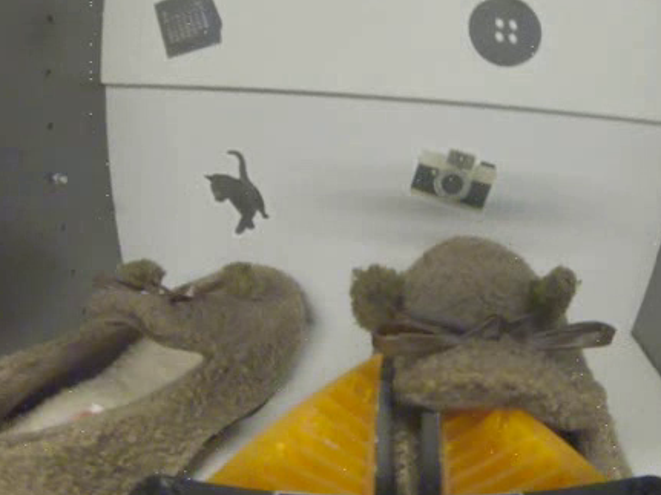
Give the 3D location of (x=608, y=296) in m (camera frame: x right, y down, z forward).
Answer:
(0.169, 0.040, 0.277)

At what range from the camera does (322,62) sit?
24.6cm

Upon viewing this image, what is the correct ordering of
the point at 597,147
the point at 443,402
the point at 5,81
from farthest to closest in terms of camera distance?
the point at 597,147, the point at 5,81, the point at 443,402

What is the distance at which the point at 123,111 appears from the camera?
281 millimetres

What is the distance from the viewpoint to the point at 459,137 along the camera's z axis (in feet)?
0.822

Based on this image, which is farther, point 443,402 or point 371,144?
point 371,144

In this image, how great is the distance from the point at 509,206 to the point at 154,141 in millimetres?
212

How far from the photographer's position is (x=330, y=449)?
107 millimetres

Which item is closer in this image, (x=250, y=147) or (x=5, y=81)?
(x=5, y=81)

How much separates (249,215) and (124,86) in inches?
4.68

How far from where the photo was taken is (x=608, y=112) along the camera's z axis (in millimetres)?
228

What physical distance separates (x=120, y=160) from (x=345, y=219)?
0.491 ft

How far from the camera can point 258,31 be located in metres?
0.245

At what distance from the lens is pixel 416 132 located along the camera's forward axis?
254 millimetres

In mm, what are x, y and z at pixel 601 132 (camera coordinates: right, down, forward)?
(145, -68, 234)

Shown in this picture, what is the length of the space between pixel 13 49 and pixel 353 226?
21.4cm

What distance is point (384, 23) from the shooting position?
0.760 ft

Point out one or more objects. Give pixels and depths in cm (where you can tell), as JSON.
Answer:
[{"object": "bow", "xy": [486, 321]}, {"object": "white shelf", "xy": [356, 52], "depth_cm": 24.1}]
